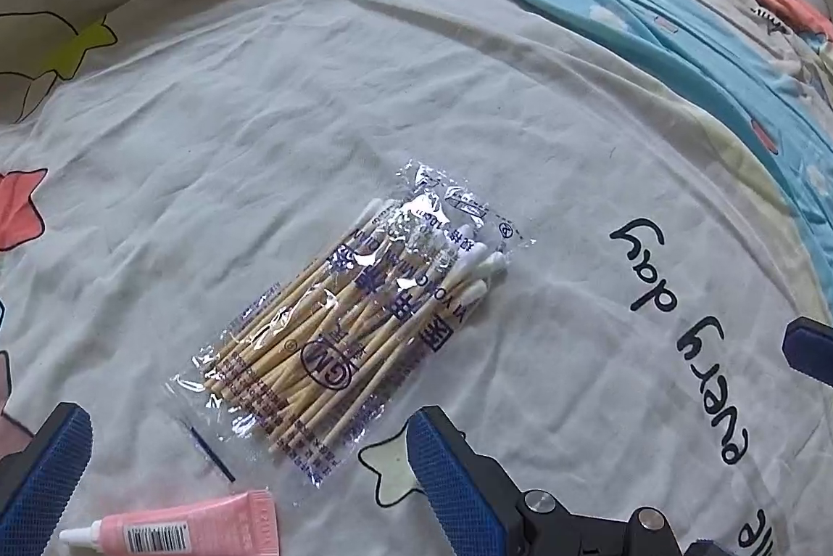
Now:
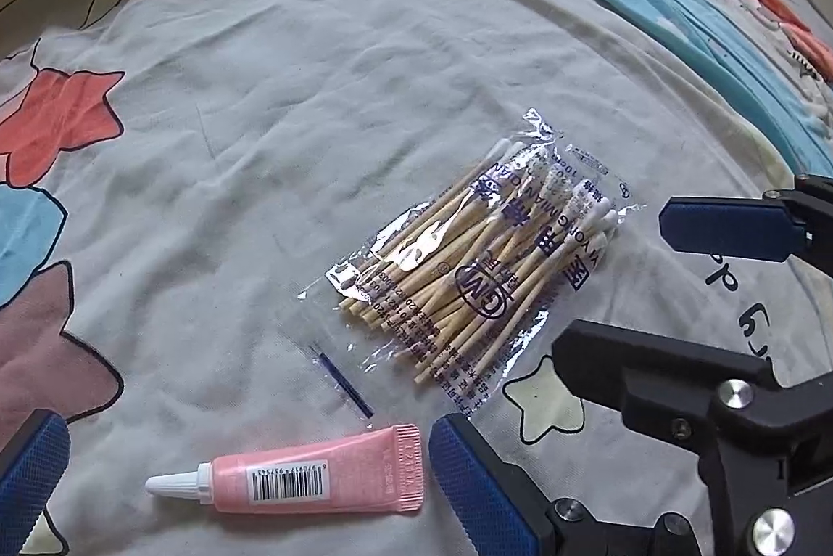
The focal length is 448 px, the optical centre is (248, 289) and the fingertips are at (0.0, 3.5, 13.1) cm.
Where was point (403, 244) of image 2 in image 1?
[259, 325]
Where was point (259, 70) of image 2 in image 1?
[154, 156]
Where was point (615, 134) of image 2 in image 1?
[520, 160]
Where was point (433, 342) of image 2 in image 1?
[282, 416]
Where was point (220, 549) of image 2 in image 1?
out of view
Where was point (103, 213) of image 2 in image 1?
[29, 308]
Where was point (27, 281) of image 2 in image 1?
out of view
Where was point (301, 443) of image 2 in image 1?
[174, 504]
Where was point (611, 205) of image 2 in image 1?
[492, 250]
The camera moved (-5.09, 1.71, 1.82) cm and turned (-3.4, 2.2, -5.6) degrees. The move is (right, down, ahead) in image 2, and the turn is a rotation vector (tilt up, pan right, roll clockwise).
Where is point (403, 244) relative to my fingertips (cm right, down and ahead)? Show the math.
Match in image 1: (259, 325)
Lens distortion: small
Without the rotation = (259, 325) rotated by (3.4, -2.2, 5.6) degrees = (240, 298)
Shift in x = 240 - 403 = -163 px
Pixels from centre = 240 - 248 = -8 px
Depth = (focal length * move right - pixels from centre * move ahead) / shift = (448 * (-5.09) - (-8) * 1.82) / (-163) = (-2280.32 - (-14.56)) / (-163) = -2265.76 / (-163) = 13.9 cm
Right of the camera: about 5.1 cm
Down from the camera: about -1.5 cm
Offset = (right, down, depth) - fingertips = (5.1, -1.5, 13.9) - (0.0, 3.5, 13.1) = (5.1, -5.0, 0.8) cm
If I closed now, would that point be between the fingertips? no
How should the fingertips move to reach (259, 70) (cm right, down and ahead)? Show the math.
Match in image 1: (154, 156)
Lens distortion: large, but it mostly cancels out here
Without the rotation = (154, 156) rotated by (3.4, -2.2, 5.6) degrees = (149, 116)
Shift in x = 149 - 259 = -110 px
Pixels from centre = 149 - 248 = -99 px
Depth = (focal length * move right - pixels from centre * move ahead) / shift = (448 * (-5.09) - (-99) * 1.82) / (-110) = (-2280.32 - (-180.18)) / (-110) = -2100.14 / (-110) = 19.1 cm
Right of the camera: about 0.5 cm
Down from the camera: about -10.2 cm
Offset = (right, down, depth) - fingertips = (0.5, -10.2, 19.1) - (0.0, 3.5, 13.1) = (0.5, -13.7, 6.0) cm
If I closed now, would that point be between the fingertips? no
